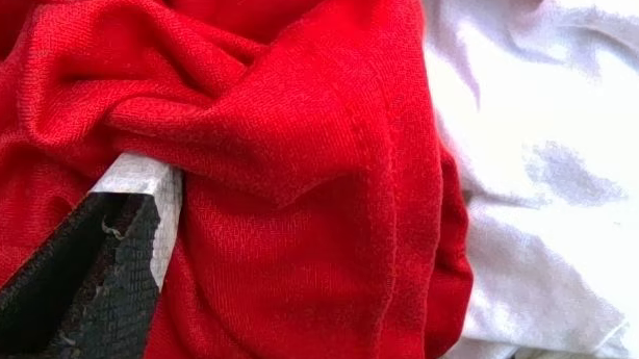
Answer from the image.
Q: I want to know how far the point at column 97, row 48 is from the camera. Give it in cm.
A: roughly 13.2 cm
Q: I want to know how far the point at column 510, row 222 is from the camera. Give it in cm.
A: roughly 16.7 cm
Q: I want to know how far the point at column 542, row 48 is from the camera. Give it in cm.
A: roughly 15.2 cm
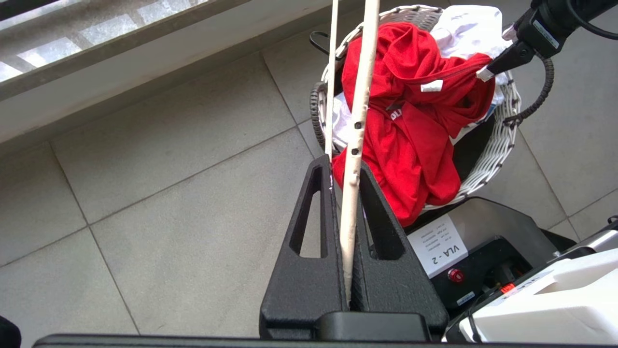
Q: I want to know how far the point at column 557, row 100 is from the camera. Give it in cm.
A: roughly 101.3 cm
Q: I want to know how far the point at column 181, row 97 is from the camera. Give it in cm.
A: roughly 88.9 cm
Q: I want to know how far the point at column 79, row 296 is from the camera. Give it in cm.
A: roughly 78.1 cm
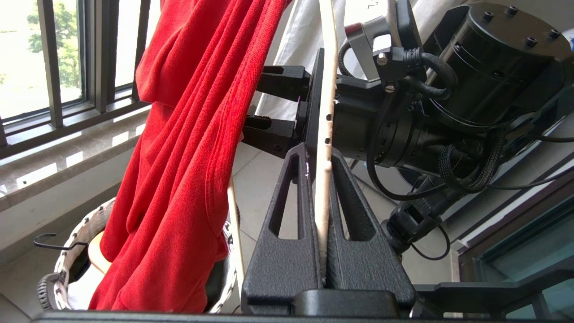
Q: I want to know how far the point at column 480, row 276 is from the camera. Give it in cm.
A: roughly 152.4 cm
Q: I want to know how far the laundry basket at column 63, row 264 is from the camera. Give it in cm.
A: roughly 58.8 cm
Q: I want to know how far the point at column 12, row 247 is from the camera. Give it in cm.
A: roughly 80.4 cm
